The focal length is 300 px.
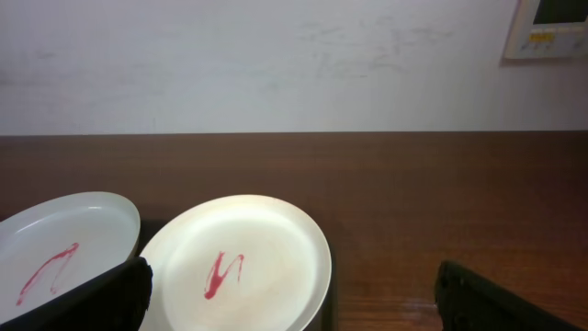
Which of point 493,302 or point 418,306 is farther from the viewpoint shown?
point 418,306

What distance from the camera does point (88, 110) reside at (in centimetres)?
65.4

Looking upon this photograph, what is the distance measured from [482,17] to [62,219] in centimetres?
71.9

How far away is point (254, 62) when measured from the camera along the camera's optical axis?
0.581m

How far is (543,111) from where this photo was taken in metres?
0.584

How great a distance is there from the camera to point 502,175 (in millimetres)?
461

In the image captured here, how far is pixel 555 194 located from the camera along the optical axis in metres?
0.413

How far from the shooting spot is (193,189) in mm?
464

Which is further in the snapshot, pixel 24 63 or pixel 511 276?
pixel 24 63

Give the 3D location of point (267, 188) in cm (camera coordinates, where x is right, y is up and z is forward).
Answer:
(-3.6, -3.8, 45.8)

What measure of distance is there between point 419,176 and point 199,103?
451mm

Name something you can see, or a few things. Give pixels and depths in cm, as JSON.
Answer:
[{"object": "back white plate", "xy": [241, 262], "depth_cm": 31.4}, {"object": "mint plate", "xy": [58, 248], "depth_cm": 33.8}]

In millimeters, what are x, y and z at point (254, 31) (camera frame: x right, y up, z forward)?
(-68, 247, 554)

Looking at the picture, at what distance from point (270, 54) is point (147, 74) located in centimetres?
25.7

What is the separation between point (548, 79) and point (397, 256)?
50.7cm

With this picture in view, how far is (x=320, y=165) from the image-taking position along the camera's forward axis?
0.512 meters

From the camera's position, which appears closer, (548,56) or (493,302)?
(493,302)

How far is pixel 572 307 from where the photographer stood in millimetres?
266
